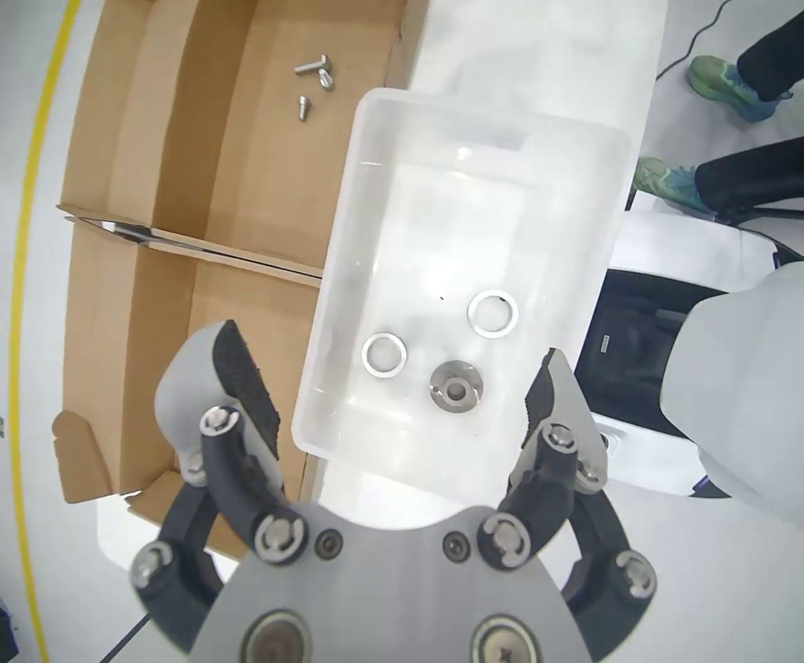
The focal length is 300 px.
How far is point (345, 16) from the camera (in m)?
0.302
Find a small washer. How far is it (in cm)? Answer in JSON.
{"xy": [384, 334], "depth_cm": 31.9}
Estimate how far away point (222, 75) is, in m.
0.315
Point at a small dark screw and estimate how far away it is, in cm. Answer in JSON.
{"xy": [456, 546], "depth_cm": 5.9}
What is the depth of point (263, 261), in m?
0.278
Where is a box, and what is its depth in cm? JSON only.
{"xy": [199, 196], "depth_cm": 33.7}
